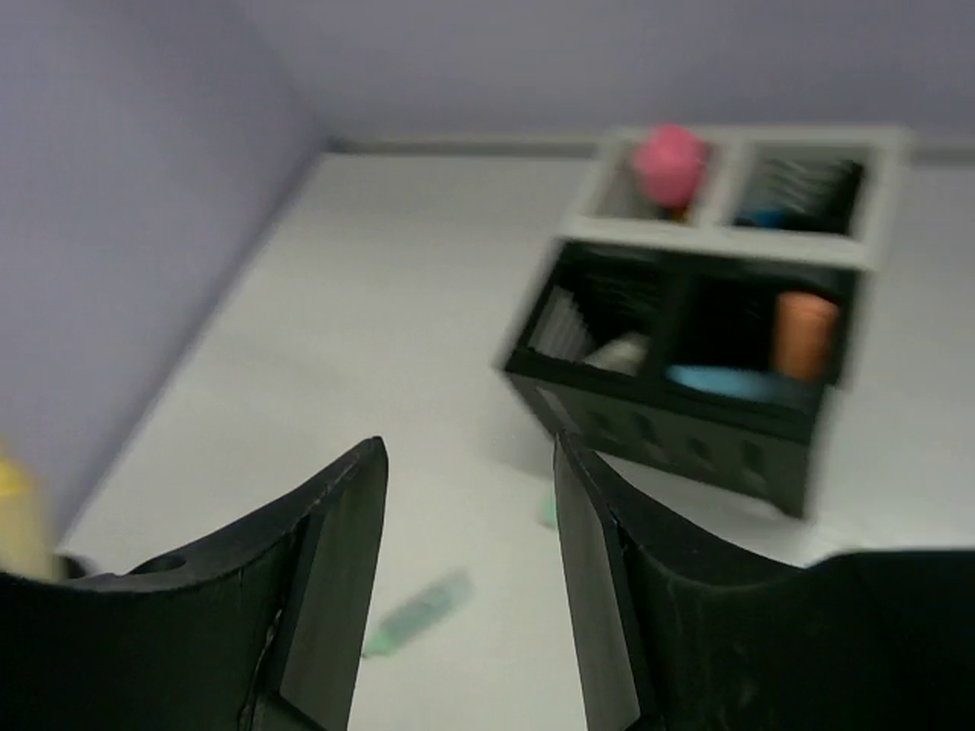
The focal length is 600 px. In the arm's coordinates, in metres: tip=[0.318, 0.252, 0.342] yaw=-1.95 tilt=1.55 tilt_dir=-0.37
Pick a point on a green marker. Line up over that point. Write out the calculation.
Green marker: at (442, 597)
Spot straight below the gripper: (690, 684)
Error right in the image ~ -0.172 m
Error up in the image ~ 0.075 m
Image right, in the arm's axes = (cos(yaw), sin(yaw)) = (cos(-1.95), sin(-1.95)) = (-0.370, -0.929)
Image up, in the arm's axes = (-sin(yaw), cos(yaw)) = (0.929, -0.370)
Move = error right * image right + error up * image up = -0.172 * (-0.370, -0.929) + 0.075 * (0.929, -0.370) = (0.133, 0.132) m
New position = tip + move = (0.318, 0.252) + (0.133, 0.132) = (0.451, 0.384) m
Distance to move = sqrt(0.133**2 + 0.132**2) = 0.187 m
Lined up to begin with (within 0.02 m)? 0.187 >= 0.02, so no
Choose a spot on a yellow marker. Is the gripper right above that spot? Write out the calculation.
Yellow marker: at (25, 533)
Spot straight below the gripper: (690, 684)
Error right in the image ~ -0.233 m
Error up in the image ~ 0.030 m
Image right, in the arm's axes = (cos(yaw), sin(yaw)) = (cos(-1.95), sin(-1.95)) = (-0.370, -0.929)
Image up, in the arm's axes = (-sin(yaw), cos(yaw)) = (0.929, -0.370)
Move = error right * image right + error up * image up = -0.233 * (-0.370, -0.929) + 0.030 * (0.929, -0.370) = (0.114, 0.205) m
New position = tip + move = (0.318, 0.252) + (0.114, 0.205) = (0.432, 0.457) m
Distance to move = sqrt(0.114**2 + 0.205**2) = 0.235 m
Lined up (within 0.02 m)? 0.235 >= 0.02, so no
